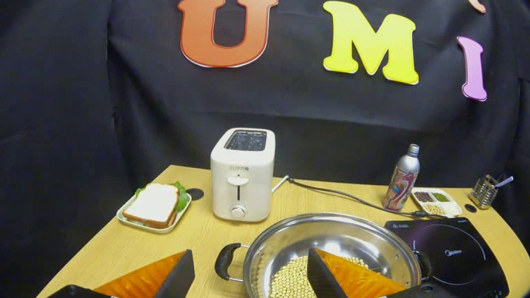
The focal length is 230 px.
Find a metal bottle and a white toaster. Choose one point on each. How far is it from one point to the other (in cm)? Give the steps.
Metal bottle: pixel (404, 178), depth ≈ 44.1 cm
White toaster: pixel (244, 148), depth ≈ 43.9 cm
Gap across the image ≈ 37.1 cm
Depth gap = 44.1 − 43.9 = 0.2 cm
Distance = √(gap across the image² + depth gap²) = √(37.1² + 0.2²) = 37.1 cm
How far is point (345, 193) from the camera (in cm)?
55.3
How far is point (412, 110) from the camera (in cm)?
62.3
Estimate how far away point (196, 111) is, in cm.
66.7
